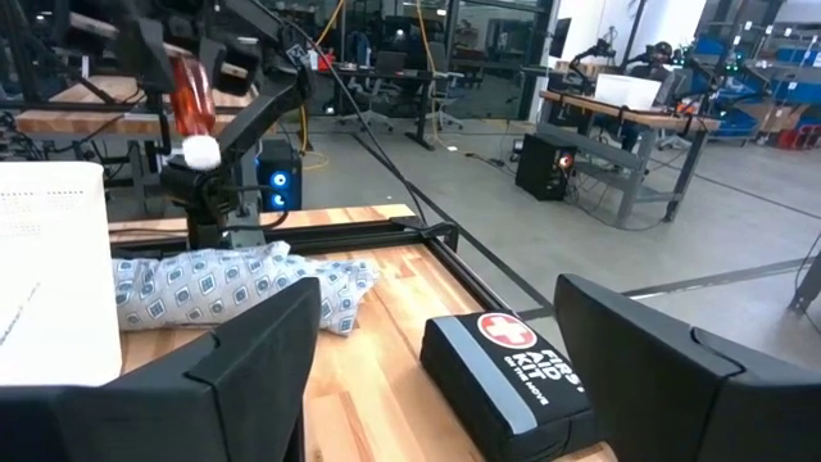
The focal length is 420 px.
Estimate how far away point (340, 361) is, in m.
0.489
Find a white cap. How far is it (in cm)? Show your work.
Position in the image: (200, 146)
Opposite edges: (201, 135), (201, 170)
Apparent size = 170 - 135 = 35 px
Real size: about 3.2 cm
Depth = focal length * real size / apparent size = 420 * 3.2 / 35 = 38.4 cm
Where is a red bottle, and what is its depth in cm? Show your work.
Position in the image: (193, 98)
Opposite edges: (175, 116), (214, 108)
Apparent size = sqrt((214 - 175)^2 + (116 - 108)^2) = 40 px
Real size: about 3.5 cm
Depth = focal length * real size / apparent size = 420 * 3.5 / 40 = 36.8 cm
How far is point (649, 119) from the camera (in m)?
2.762
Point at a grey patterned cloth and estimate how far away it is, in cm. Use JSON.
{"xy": [189, 290], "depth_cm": 47.5}
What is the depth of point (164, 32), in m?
0.426
